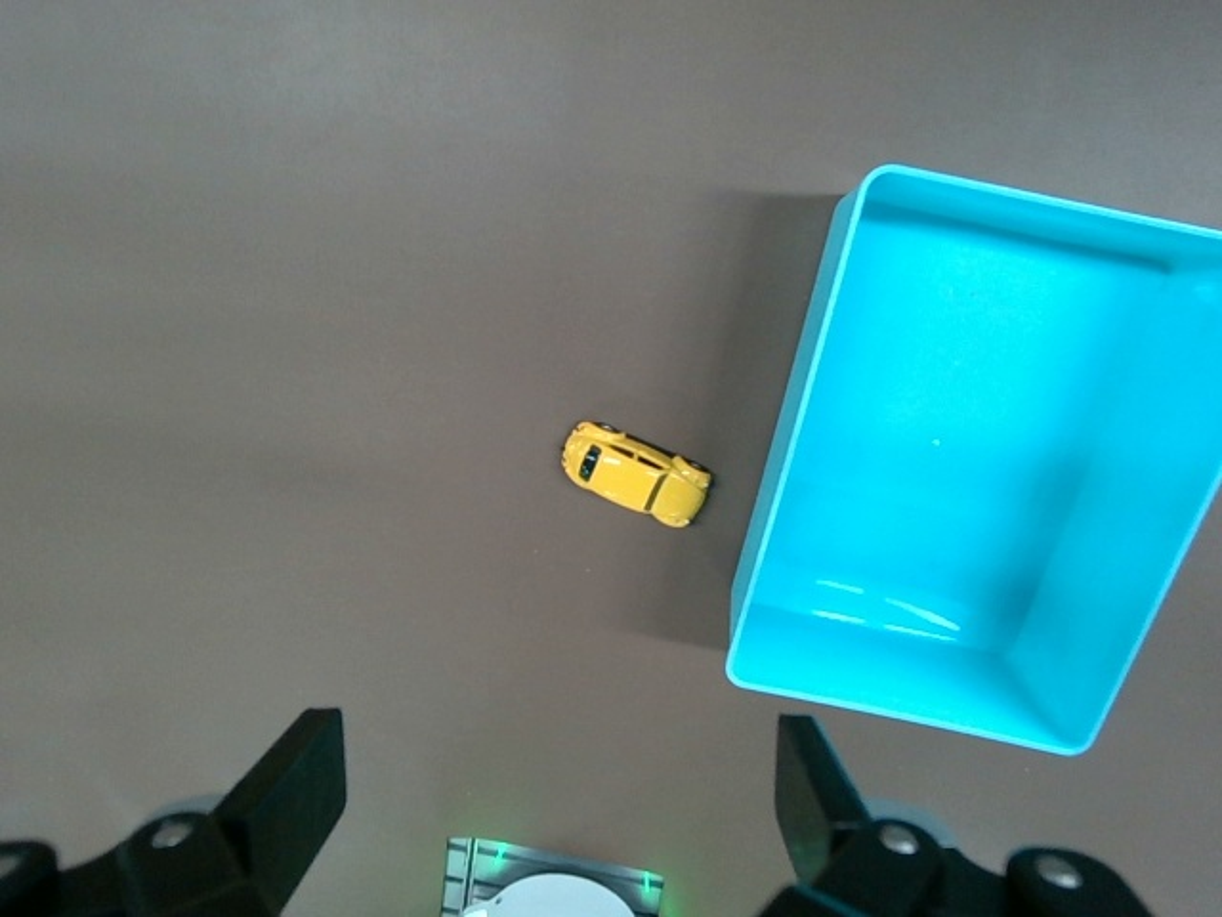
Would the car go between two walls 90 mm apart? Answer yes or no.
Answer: yes
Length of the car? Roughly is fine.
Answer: about 107 mm
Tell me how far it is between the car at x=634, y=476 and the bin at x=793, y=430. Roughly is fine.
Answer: about 128 mm
